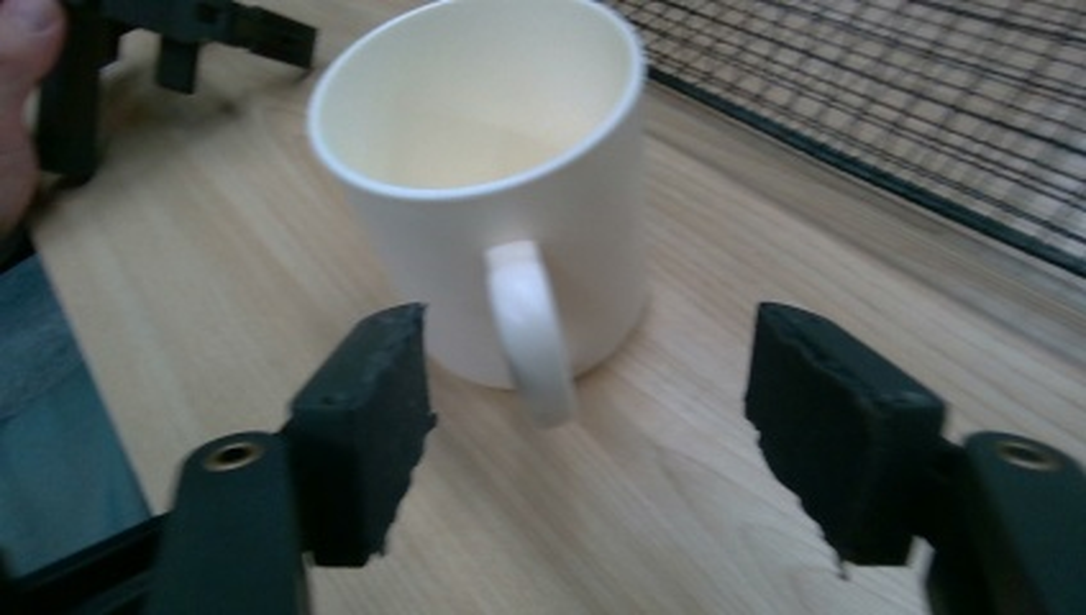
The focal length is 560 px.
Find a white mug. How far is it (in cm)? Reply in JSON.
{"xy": [490, 193], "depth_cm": 11.9}
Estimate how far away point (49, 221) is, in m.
0.276
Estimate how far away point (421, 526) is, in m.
0.165
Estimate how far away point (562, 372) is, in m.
0.114
